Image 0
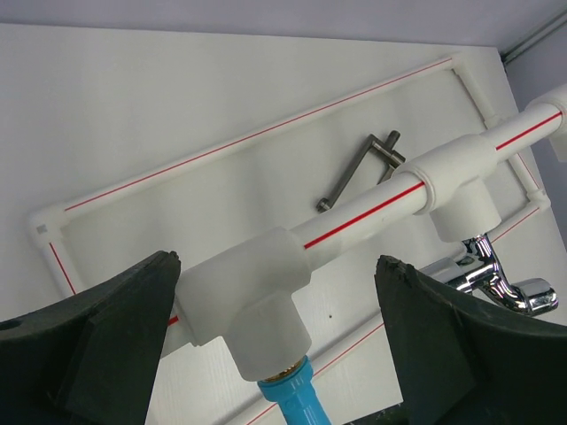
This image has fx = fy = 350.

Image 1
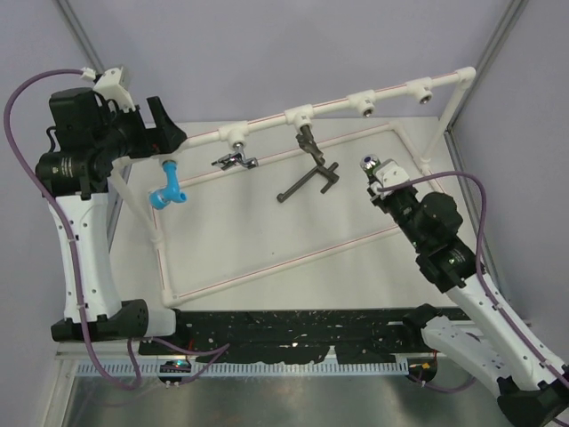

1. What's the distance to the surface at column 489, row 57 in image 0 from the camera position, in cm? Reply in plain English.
The surface at column 489, row 57 in image 0 has a depth from the camera of 86.4 cm.
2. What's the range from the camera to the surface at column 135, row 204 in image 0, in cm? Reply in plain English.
Judging by eye, the surface at column 135, row 204 in image 0 is 52.5 cm from the camera.
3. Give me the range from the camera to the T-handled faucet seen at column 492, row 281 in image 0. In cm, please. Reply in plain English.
The T-handled faucet seen at column 492, row 281 in image 0 sits 21.4 cm from the camera.
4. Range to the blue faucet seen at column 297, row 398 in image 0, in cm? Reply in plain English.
The camera is separated from the blue faucet seen at column 297, row 398 in image 0 by 16.3 cm.
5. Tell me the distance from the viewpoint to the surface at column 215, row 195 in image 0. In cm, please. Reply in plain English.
Relative to the camera, the surface at column 215, row 195 in image 0 sits at a depth of 56.6 cm.
